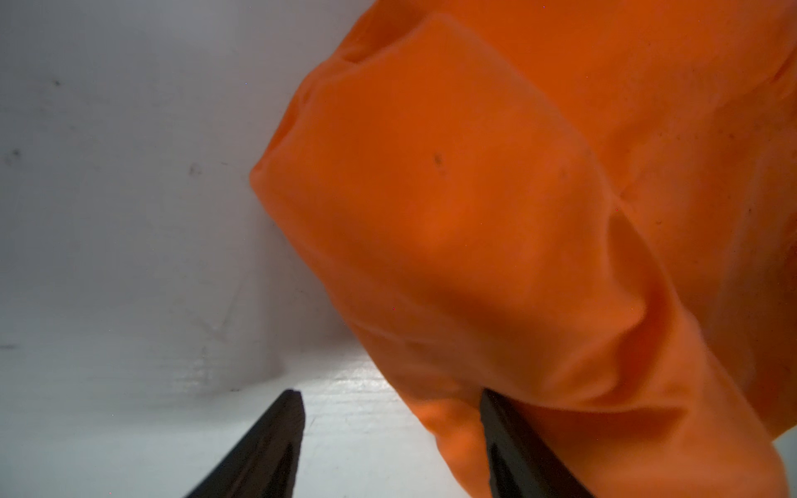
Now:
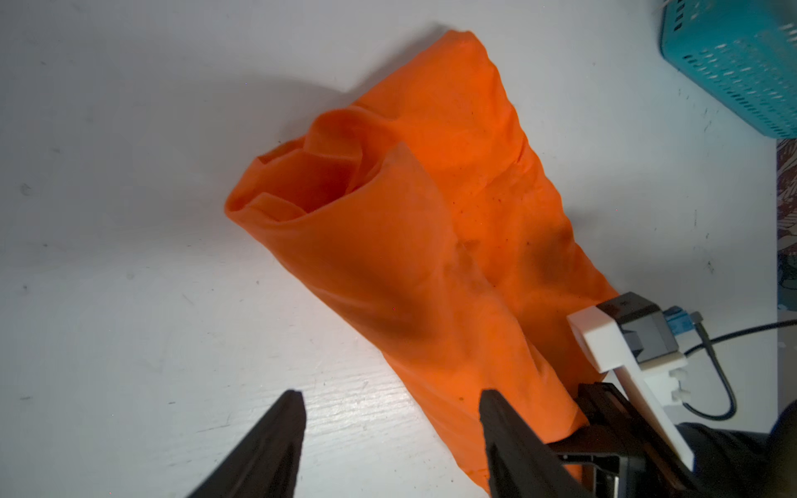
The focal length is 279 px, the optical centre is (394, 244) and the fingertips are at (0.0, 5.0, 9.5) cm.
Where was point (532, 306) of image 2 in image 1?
[734, 334]
